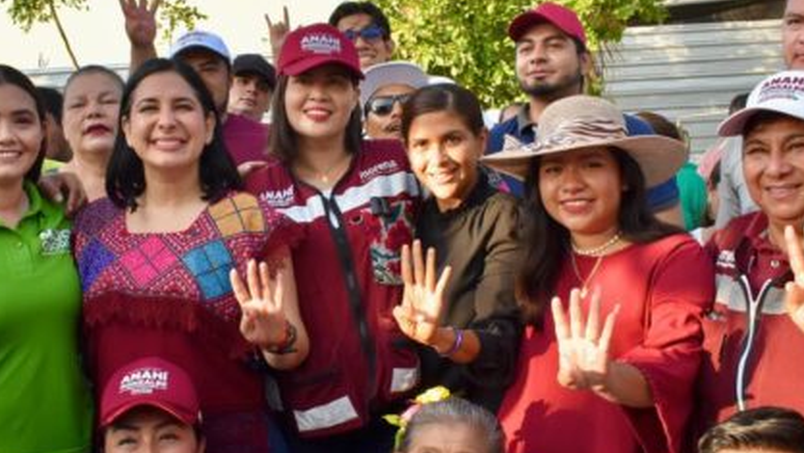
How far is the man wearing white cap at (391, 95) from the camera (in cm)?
448.8
